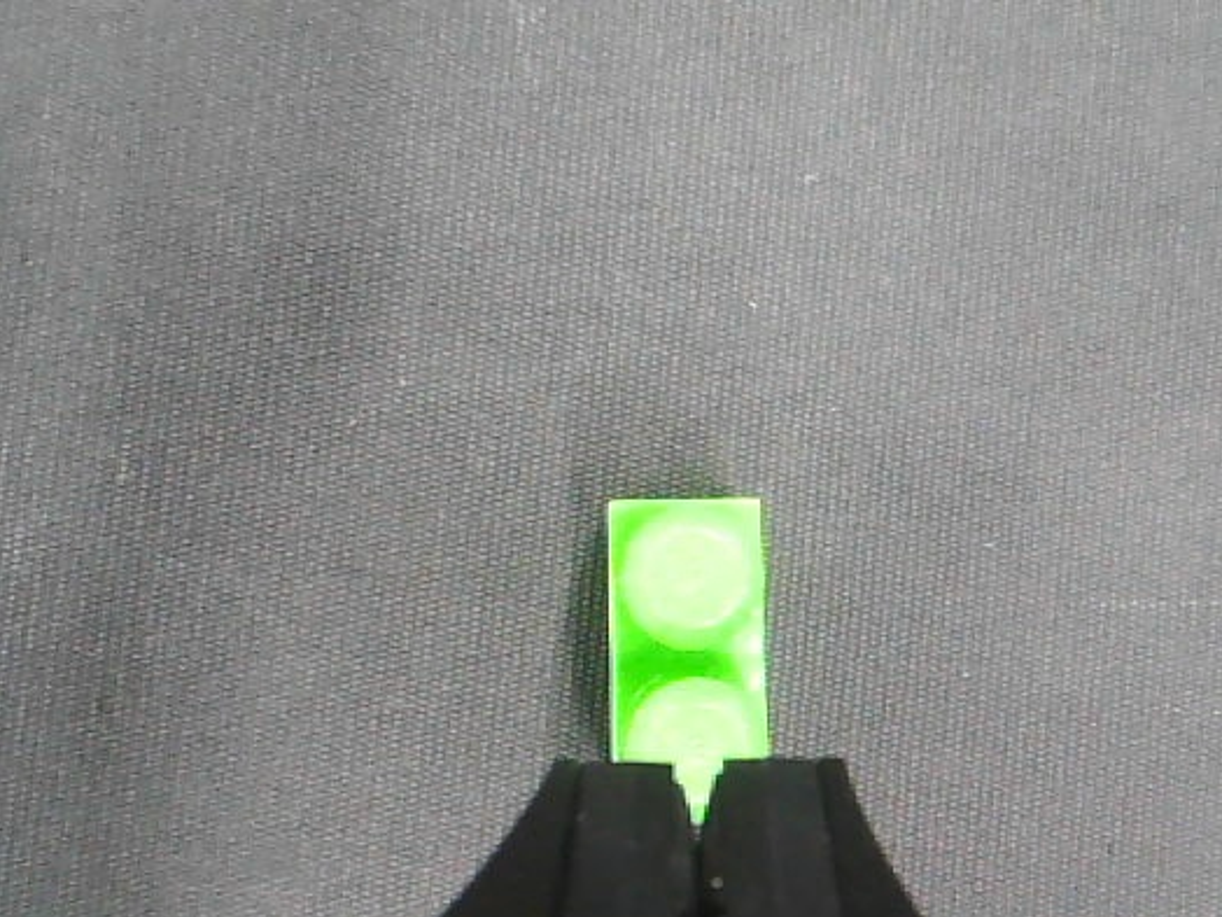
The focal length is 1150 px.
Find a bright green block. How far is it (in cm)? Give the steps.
Pixel: (686, 554)
Edge pixels: (612, 661), (764, 658)
Size in the image = sqrt((764 - 612)^2 + (661 - 658)^2) = 152 px
True size: about 2.8 cm
Depth = focal length * true size / size in the image = 1150 * 2.8 / 152 = 21.2 cm
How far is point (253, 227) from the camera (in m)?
0.250
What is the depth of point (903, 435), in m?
0.255
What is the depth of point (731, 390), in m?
0.253
